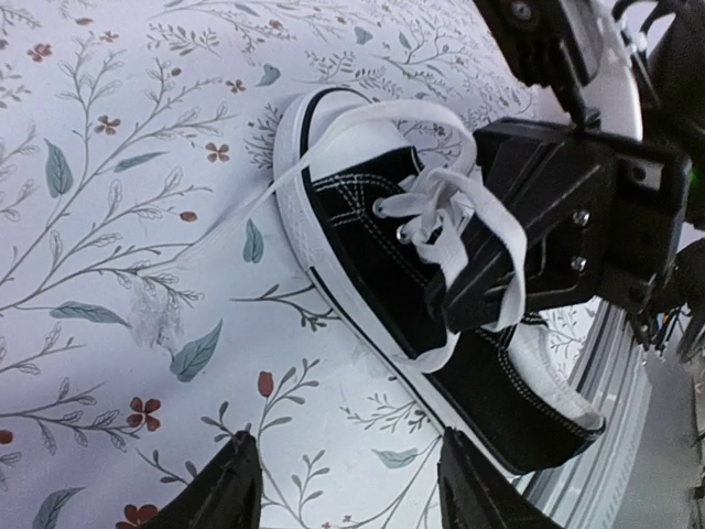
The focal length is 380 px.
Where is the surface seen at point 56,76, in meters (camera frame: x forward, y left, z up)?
(0.148, 0.163, 0.102)

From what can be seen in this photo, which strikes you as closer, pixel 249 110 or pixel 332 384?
pixel 332 384

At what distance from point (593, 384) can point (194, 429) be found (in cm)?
34.1

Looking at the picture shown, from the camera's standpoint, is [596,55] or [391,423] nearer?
[596,55]

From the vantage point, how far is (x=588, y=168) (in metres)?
0.11

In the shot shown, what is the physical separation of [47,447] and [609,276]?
237 millimetres

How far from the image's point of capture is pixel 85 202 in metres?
0.14

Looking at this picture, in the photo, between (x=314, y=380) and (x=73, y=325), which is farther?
(x=314, y=380)

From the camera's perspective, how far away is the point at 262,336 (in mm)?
163

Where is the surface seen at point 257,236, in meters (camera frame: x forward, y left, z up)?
(0.180, 0.045, 0.011)

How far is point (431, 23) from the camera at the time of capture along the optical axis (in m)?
0.40

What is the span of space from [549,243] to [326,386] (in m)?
0.12

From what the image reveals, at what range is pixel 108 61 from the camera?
0.550 feet

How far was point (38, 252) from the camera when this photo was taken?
0.12 m

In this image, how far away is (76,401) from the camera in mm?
112

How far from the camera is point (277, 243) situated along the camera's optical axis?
185 millimetres

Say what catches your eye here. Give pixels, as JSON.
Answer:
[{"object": "shoe", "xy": [441, 320]}]

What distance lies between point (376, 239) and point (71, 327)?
0.14 metres
